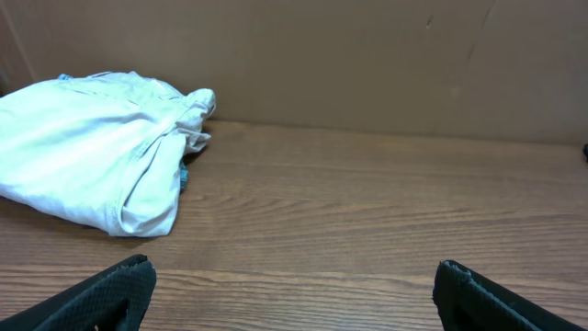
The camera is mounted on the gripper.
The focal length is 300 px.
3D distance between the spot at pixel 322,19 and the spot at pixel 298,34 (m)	0.05
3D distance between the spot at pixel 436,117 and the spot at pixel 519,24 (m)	0.20
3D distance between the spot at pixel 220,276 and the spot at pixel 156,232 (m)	0.09
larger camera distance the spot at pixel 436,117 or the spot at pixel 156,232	spot at pixel 436,117
